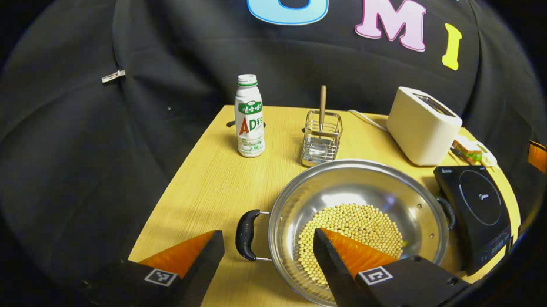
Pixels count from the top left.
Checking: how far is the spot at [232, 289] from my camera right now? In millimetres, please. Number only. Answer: 188
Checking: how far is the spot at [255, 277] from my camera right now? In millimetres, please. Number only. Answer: 208
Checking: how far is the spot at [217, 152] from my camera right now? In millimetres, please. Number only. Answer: 439
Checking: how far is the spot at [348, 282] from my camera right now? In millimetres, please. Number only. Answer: 71
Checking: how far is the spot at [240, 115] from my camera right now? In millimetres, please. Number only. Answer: 368
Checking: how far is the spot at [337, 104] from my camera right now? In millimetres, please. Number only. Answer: 743
